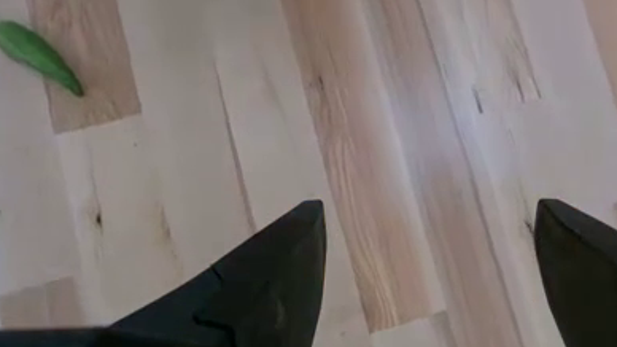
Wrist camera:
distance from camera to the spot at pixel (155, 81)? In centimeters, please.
29 centimeters.
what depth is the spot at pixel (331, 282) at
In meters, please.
0.28 meters.
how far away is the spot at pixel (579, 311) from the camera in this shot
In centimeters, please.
8 centimeters.
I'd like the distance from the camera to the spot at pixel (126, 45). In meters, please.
0.29 meters.
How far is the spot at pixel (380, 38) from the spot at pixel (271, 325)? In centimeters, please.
24 centimeters.
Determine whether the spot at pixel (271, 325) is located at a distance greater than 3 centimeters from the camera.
Yes.
